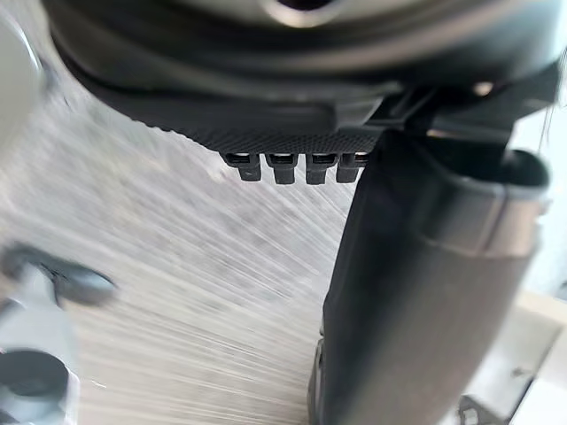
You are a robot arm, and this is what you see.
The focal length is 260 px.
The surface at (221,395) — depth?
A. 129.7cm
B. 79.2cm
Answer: B
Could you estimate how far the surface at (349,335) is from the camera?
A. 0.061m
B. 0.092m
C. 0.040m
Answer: A
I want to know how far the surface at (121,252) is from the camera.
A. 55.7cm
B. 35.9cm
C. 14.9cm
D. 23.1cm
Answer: A
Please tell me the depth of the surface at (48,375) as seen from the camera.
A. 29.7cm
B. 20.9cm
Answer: A
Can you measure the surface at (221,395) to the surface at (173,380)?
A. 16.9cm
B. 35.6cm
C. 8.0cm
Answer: A
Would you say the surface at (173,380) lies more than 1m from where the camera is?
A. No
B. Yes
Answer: A
